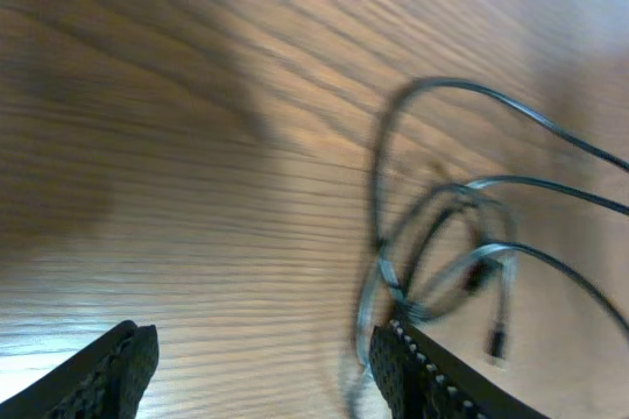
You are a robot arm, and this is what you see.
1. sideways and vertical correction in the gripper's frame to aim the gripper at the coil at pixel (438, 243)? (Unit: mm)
Right 108 millimetres; down 51 millimetres
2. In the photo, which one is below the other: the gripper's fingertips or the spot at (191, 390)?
The spot at (191, 390)
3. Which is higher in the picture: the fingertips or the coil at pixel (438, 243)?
The coil at pixel (438, 243)
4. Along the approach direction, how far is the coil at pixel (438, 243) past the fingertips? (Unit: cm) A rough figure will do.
13 centimetres
